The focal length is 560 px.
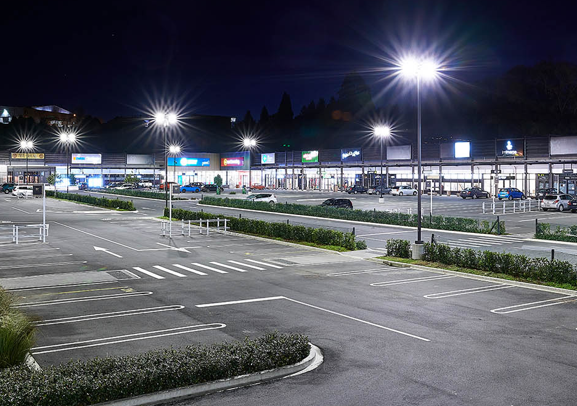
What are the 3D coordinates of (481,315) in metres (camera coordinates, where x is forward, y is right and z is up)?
(14.61, 4.86, -2.84)

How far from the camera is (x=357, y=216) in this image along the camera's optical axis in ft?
136

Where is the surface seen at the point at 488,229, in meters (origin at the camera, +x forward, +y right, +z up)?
(34.32, 11.90, -1.55)

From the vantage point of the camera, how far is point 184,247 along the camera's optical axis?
27436 mm

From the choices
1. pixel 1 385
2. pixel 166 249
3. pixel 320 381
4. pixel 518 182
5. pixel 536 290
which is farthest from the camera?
pixel 518 182

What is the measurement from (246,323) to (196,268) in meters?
8.37

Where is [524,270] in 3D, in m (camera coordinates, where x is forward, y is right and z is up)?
(19.83, 8.07, -2.28)

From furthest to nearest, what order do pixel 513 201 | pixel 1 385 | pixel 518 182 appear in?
pixel 518 182, pixel 513 201, pixel 1 385

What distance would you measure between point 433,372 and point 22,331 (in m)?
7.53

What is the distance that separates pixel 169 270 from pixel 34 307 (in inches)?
260

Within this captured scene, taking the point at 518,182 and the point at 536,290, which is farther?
the point at 518,182

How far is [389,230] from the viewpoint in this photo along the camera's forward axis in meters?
36.2

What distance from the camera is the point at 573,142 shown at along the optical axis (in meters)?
63.7

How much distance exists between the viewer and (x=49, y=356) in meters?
10.6

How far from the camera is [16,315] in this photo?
443 inches

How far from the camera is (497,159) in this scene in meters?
70.5

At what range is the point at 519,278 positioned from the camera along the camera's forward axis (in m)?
19.7

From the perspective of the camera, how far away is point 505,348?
38.5 ft

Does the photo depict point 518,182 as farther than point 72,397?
Yes

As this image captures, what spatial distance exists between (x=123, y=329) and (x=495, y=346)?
801cm

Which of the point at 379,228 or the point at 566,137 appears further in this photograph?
the point at 566,137

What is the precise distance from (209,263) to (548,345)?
44.7 feet

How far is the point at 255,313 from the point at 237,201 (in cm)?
4372
